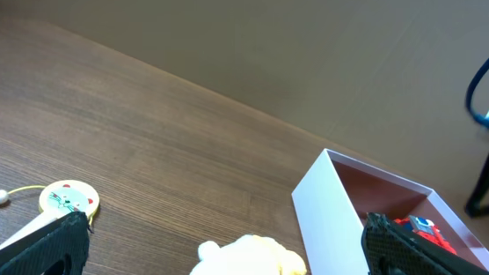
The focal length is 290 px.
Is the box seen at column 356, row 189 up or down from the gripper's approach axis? down
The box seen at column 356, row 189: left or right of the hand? right
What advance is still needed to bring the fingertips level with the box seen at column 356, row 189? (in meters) approximately 0.260 meters
